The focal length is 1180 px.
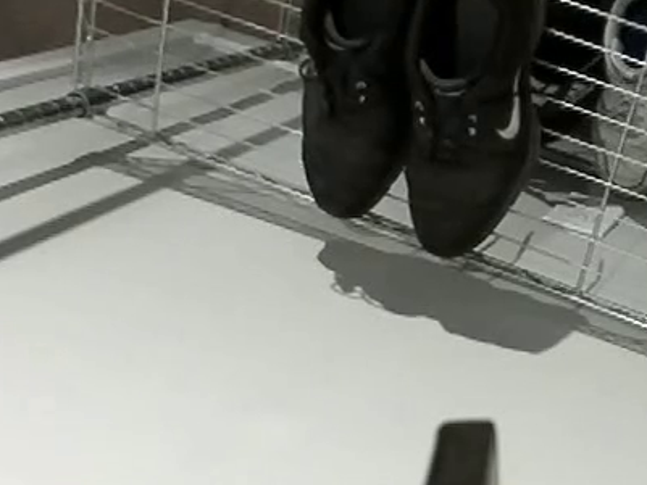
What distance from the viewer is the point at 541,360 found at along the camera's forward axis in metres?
0.678

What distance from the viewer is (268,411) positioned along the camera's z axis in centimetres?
59.5

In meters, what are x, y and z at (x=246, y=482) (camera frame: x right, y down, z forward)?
(-0.034, 0.107, 0.542)

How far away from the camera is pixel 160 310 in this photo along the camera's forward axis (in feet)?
2.189

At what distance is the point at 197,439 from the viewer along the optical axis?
56.6cm

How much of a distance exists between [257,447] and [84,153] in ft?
1.102

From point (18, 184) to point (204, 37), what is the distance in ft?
1.088

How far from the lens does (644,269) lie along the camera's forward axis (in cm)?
80.9

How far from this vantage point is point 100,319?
65.3cm

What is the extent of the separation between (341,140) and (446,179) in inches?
2.57

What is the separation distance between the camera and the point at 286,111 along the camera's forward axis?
960mm

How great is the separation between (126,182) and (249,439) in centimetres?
28.4

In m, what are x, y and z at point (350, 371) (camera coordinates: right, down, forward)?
(0.015, 0.068, 0.639)

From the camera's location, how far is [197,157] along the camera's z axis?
860mm

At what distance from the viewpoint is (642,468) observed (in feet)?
1.946

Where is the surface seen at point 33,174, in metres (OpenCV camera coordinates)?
(-0.172, -0.039, 0.800)

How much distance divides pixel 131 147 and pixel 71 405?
1.014 ft
